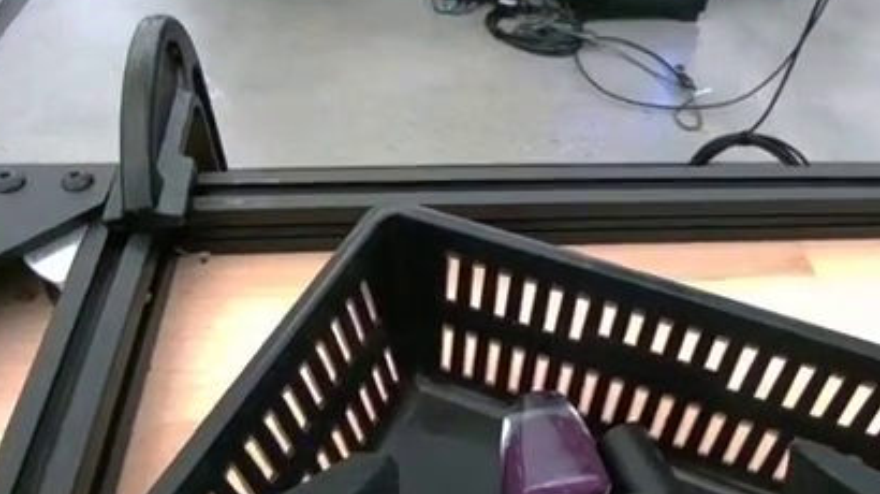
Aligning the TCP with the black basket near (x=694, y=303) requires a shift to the right.
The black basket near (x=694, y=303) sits 16.0 cm from the camera.
